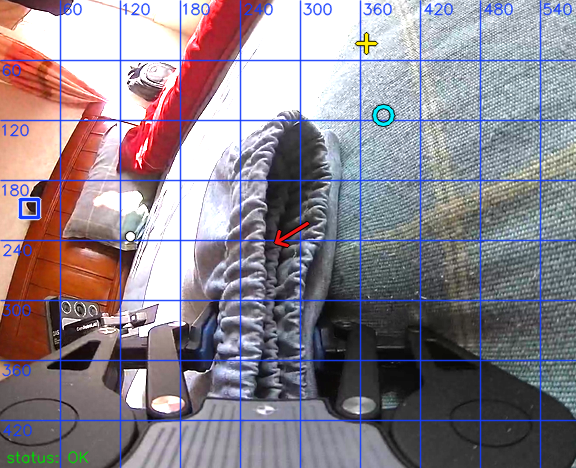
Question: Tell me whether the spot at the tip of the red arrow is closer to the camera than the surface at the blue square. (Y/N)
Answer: Y

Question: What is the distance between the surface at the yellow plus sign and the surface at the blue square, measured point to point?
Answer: 163 centimeters

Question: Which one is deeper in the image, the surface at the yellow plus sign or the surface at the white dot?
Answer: the surface at the white dot

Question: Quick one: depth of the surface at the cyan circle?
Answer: 13 centimeters

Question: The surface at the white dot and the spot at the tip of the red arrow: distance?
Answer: 132 centimeters

